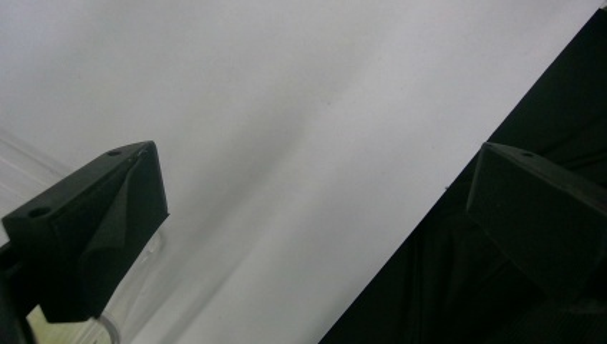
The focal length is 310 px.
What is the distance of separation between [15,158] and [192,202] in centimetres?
8.3

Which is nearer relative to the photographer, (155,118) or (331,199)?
(155,118)

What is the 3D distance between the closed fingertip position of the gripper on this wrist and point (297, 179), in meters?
0.075

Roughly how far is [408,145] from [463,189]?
5.54 inches

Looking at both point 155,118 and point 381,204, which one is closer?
point 155,118

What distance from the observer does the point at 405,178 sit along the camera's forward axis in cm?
19.9

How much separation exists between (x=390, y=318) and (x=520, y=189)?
261mm

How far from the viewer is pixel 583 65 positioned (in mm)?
268

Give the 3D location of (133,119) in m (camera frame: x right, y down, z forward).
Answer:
(-0.085, -0.026, 0.155)

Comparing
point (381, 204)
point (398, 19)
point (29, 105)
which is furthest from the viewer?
point (381, 204)

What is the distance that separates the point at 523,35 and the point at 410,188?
4.81 inches

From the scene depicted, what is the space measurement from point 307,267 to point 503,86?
0.567 feet

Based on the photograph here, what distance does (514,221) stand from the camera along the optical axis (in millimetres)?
76

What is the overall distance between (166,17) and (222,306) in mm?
160

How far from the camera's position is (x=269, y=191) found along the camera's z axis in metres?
0.179

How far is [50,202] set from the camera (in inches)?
2.19

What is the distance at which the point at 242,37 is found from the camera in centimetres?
15.9

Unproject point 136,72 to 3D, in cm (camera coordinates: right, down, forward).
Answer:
(-8.1, -4.9, 15.1)

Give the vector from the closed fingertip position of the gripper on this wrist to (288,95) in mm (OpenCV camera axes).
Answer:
(-13, -38, 63)

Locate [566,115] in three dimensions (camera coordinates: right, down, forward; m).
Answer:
(0.237, -0.051, 0.278)

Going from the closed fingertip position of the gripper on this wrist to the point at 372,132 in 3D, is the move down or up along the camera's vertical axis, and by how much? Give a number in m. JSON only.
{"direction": "up", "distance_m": 0.019}

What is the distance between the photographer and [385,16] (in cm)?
17.4

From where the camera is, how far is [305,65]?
0.556 feet

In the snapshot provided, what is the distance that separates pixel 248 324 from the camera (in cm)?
19.3

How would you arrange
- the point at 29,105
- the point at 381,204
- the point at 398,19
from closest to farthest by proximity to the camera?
the point at 29,105
the point at 398,19
the point at 381,204

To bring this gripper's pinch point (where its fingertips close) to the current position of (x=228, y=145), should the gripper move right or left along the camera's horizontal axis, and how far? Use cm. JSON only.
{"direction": "left", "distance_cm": 4.6}

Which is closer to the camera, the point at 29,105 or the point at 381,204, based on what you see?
the point at 29,105
